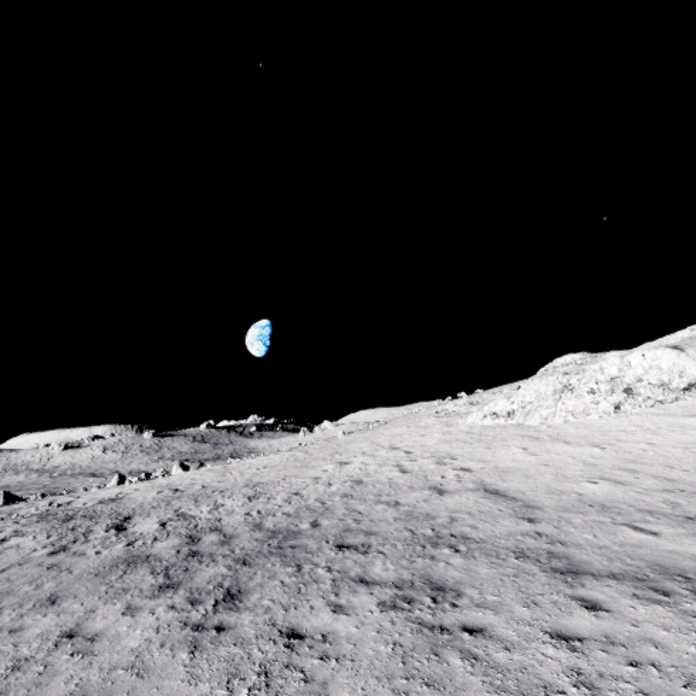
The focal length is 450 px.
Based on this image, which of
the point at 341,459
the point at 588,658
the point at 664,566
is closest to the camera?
the point at 588,658

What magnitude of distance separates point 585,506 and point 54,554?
15512 mm

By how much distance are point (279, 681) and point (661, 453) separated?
14366mm

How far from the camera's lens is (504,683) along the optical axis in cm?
546

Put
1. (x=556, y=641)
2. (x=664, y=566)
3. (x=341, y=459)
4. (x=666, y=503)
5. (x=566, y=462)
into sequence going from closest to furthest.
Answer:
(x=556, y=641)
(x=664, y=566)
(x=666, y=503)
(x=566, y=462)
(x=341, y=459)

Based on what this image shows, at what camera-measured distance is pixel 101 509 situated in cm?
2284

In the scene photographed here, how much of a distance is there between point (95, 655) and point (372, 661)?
14.5 ft

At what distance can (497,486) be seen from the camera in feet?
48.4

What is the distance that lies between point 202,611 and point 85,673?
6.89 feet

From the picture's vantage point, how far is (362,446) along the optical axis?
93.2 ft

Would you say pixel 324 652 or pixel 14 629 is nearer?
pixel 324 652

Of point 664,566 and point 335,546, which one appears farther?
point 335,546

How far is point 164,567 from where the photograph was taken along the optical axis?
10947mm

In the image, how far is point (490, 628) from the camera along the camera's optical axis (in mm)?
6692

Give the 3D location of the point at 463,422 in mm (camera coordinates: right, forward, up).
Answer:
(6850, 26653, -4592)

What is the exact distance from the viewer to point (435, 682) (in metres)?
5.57

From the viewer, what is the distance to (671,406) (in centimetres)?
1927

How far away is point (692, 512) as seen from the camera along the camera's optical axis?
33.7 ft

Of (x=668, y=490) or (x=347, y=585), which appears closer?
(x=347, y=585)

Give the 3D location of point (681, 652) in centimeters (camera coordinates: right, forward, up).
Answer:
(436, 569, -403)

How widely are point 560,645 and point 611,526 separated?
197 inches

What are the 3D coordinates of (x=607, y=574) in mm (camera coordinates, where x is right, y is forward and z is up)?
(4682, 7943, -4140)

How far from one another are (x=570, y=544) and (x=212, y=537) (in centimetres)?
980
